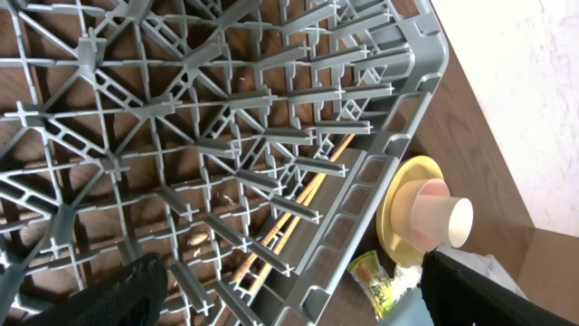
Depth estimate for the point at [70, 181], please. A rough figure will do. 23 centimeters.
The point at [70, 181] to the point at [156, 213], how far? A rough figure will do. 7 centimeters.
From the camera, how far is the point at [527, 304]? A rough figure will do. 6 centimeters.
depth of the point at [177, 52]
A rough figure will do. 26 centimeters.
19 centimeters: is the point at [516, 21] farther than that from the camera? Yes.
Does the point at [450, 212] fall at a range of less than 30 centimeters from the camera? No.
